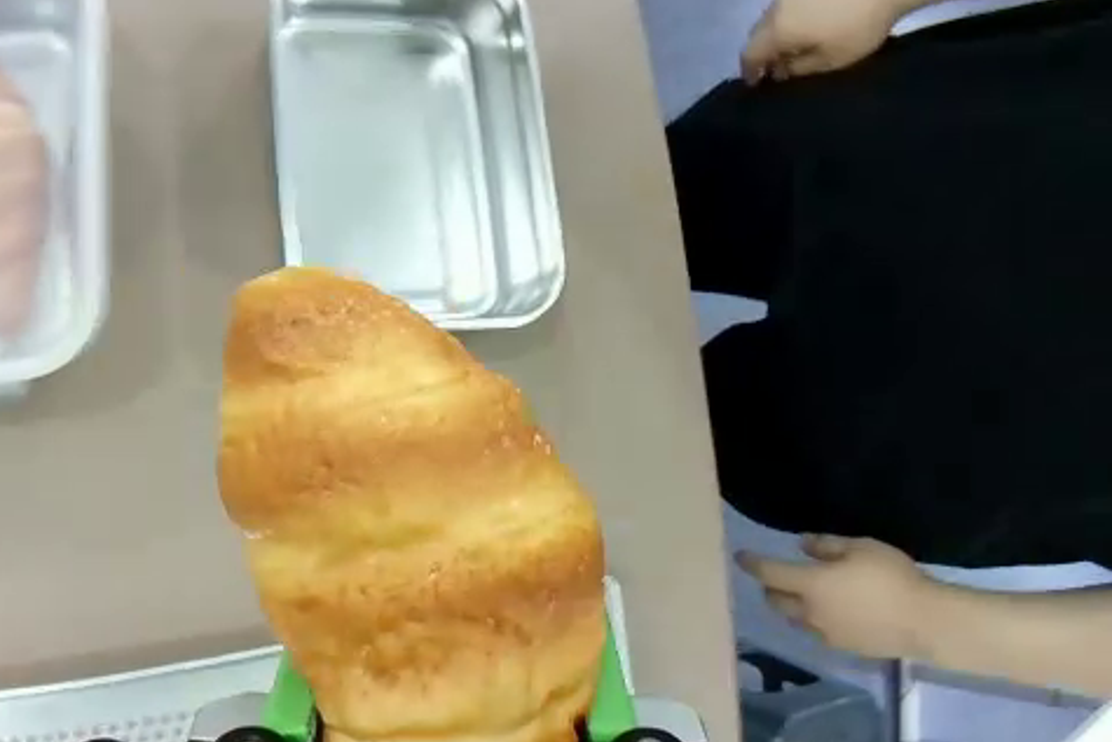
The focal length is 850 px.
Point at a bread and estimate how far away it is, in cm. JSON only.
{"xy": [424, 541], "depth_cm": 10.6}
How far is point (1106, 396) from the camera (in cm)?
36.9
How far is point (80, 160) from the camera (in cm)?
30.5
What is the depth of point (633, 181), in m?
0.470
